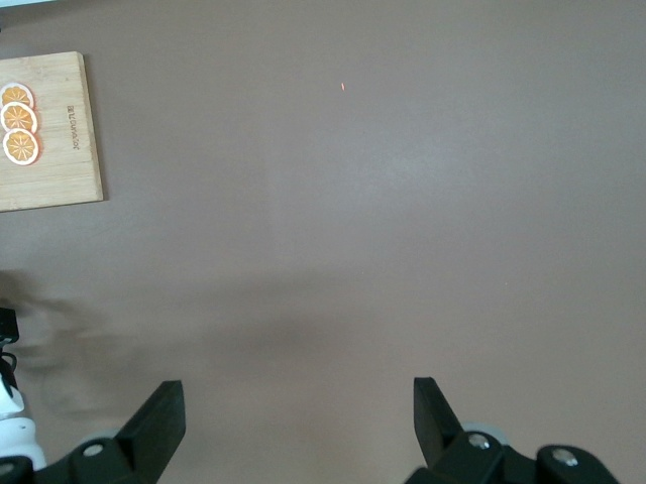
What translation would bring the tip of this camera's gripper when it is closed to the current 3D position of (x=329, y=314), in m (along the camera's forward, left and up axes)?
(0.491, -0.018, -0.058)

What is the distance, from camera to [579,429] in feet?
2.16

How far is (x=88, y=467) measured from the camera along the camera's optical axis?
0.318ft

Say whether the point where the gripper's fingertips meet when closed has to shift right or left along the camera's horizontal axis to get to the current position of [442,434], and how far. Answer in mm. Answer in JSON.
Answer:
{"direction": "right", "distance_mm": 45}

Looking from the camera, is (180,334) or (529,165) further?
(180,334)

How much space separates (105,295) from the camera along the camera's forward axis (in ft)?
2.19

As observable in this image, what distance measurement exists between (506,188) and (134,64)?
635 millimetres

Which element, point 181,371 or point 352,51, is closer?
point 352,51

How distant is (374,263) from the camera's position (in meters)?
0.65

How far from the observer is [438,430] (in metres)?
0.12

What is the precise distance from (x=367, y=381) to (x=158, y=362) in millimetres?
362

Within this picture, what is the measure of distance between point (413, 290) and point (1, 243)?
0.70 meters

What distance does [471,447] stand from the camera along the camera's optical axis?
10.2 centimetres

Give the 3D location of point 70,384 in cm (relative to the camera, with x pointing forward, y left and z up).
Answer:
(68.3, 45.1, -24.9)

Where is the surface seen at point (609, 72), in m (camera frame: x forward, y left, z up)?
(0.605, -0.444, 0.269)

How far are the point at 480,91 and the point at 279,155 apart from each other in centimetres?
33.7

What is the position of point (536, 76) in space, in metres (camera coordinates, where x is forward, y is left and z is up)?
(0.610, -0.332, 0.264)

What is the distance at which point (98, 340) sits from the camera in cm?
67.4

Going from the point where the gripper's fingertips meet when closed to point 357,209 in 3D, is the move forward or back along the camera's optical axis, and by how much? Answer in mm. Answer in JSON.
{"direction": "forward", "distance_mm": 474}

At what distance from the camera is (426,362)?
2.154 ft

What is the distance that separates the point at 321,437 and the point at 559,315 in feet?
1.48

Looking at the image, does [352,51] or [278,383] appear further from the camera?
[278,383]

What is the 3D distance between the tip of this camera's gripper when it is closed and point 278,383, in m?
0.54

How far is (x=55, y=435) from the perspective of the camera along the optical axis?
69.3 cm

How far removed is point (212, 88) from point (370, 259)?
0.38 metres
